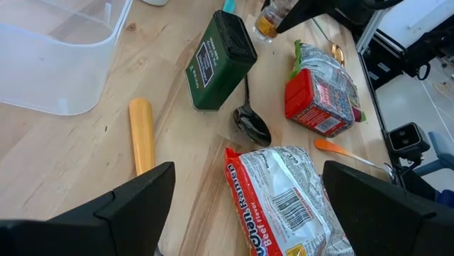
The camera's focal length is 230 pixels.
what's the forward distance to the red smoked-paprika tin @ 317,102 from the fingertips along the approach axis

18.5 centimetres

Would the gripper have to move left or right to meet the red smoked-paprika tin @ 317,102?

Right

